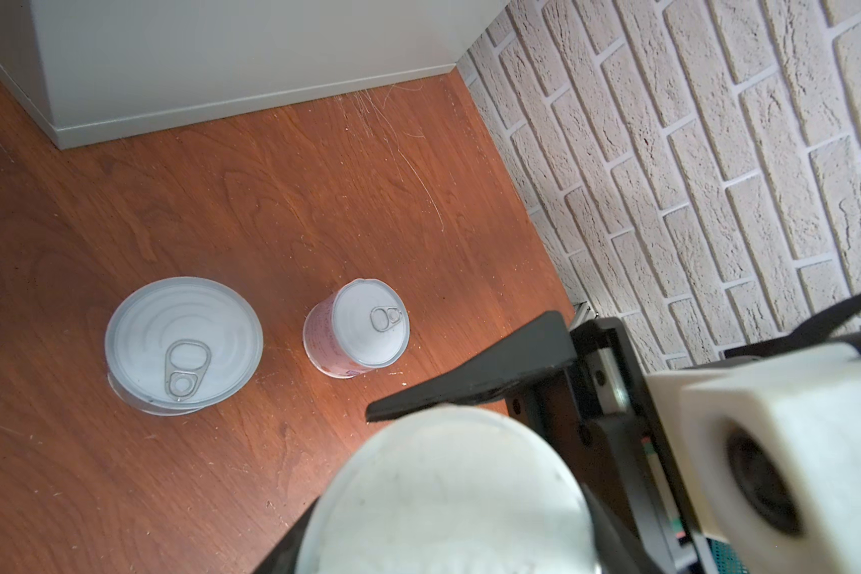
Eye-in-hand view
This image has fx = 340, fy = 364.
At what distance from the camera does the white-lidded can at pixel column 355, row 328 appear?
28.3 centimetres
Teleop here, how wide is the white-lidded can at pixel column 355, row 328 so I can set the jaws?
9.3 centimetres
